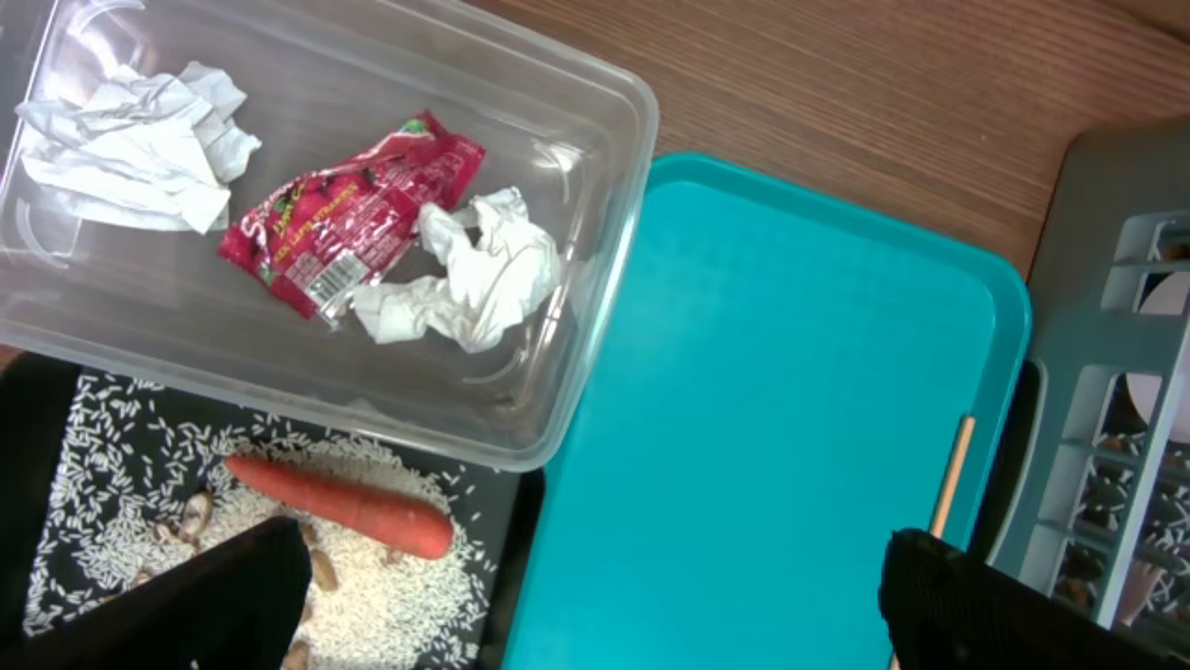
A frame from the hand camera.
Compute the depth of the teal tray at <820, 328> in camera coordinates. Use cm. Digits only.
40.1
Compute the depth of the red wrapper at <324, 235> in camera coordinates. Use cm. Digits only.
32.2
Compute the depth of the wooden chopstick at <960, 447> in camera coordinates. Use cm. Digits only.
42.0
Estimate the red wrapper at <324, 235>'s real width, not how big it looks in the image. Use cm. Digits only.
5.9
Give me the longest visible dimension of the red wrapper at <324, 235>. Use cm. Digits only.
12.3
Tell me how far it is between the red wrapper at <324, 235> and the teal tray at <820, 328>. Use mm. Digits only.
309
